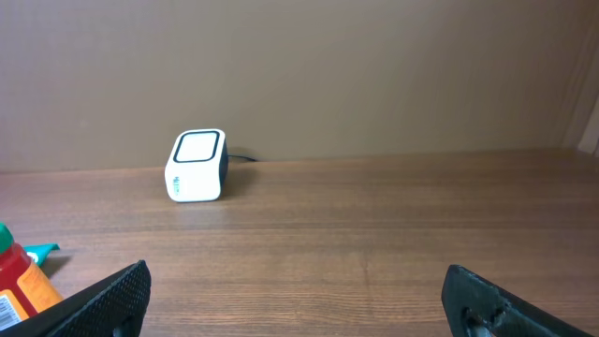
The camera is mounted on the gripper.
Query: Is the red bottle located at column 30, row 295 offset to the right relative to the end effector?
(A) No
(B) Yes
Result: A
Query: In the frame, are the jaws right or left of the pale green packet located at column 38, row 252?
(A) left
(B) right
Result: B
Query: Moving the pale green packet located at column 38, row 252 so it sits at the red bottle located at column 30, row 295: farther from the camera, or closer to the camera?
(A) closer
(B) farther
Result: A
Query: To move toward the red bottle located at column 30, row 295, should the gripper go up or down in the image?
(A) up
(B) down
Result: B
